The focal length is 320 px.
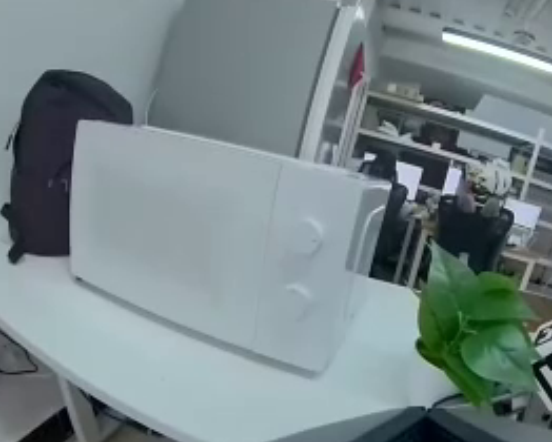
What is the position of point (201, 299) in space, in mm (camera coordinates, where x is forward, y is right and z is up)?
(429, -98, -98)

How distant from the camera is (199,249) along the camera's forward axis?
0.42 meters

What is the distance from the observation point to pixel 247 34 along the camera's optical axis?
0.96m

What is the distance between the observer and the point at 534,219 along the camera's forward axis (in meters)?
2.19

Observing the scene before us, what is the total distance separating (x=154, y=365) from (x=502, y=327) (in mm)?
400

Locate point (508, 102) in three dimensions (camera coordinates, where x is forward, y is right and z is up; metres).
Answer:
(3.371, 2.890, 1.717)

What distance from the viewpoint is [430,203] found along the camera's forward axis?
9.511 ft

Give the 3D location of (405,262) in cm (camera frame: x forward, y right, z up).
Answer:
(288.1, 120.3, -39.0)

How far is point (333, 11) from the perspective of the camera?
87.1 cm

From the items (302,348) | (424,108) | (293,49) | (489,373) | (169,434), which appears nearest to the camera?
(489,373)

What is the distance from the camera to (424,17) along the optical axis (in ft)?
10.28

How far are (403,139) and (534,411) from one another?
3412 millimetres

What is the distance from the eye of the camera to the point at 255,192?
0.37m

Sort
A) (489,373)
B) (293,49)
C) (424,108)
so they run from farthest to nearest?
(424,108), (293,49), (489,373)

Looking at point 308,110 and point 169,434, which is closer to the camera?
point 169,434

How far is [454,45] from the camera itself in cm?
328.2

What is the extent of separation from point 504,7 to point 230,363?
3562 mm

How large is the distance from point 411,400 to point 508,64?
4259 millimetres

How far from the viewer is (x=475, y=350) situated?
0.24 m

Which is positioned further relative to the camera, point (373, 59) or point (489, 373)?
point (373, 59)

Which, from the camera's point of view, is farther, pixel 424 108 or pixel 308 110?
pixel 424 108

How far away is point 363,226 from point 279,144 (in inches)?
24.78

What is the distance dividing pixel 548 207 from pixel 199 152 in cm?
476.1
